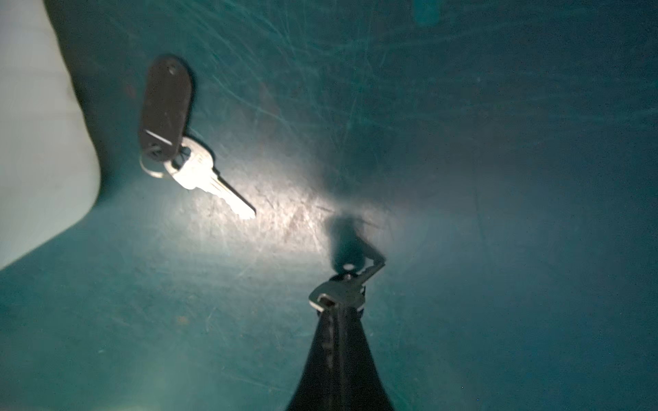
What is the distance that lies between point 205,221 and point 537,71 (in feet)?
0.59

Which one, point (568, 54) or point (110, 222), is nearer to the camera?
point (568, 54)

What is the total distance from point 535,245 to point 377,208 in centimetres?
9.3

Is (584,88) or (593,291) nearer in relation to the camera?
(584,88)

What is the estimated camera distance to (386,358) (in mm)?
169

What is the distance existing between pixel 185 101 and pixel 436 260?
15.8cm

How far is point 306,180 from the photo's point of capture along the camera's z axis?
124mm

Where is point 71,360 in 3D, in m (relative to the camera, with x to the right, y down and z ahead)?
(-0.208, 0.122, 0.188)

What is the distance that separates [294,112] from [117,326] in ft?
0.65

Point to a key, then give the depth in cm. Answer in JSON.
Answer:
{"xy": [336, 291], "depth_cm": 11.4}

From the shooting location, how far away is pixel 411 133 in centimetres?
11.3

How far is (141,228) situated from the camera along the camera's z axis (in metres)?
0.14

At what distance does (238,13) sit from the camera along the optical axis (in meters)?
0.10

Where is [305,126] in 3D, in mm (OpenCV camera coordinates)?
(-10, -34, 115)

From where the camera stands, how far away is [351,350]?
7.1 cm

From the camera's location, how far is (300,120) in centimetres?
11.4

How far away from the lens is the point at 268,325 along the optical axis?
0.16 metres
